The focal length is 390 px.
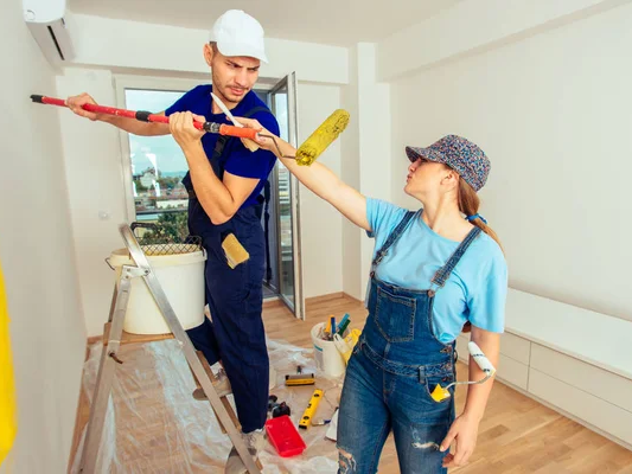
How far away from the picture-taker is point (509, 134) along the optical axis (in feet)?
8.29

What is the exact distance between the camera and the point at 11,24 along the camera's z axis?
137 cm

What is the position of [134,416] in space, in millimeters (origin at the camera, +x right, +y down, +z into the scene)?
(-928, 918, 1989)

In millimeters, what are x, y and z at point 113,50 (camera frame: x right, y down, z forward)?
(-1369, -1260, 2624)

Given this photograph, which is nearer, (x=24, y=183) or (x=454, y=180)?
(x=454, y=180)

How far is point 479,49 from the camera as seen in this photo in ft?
8.38

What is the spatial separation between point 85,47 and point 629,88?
316cm

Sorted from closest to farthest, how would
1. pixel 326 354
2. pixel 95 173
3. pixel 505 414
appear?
pixel 505 414, pixel 326 354, pixel 95 173

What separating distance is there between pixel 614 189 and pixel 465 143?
1543mm

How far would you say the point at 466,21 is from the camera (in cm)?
255

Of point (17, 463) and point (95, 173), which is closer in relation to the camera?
point (17, 463)

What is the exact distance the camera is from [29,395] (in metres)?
1.03

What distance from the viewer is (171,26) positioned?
276cm

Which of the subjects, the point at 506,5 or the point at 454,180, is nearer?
the point at 454,180

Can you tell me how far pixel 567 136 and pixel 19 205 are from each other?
2.59 meters

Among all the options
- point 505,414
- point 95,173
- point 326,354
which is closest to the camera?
point 505,414

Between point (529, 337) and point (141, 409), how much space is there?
2040 mm

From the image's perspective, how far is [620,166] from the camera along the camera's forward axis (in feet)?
6.61

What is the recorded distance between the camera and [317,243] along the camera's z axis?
3.73 metres

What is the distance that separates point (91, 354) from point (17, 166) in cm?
187

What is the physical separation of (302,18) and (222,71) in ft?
5.86

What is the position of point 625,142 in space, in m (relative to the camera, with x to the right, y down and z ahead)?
(1.56, -0.47, 1.98)

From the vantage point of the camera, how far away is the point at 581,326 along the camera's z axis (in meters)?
2.03
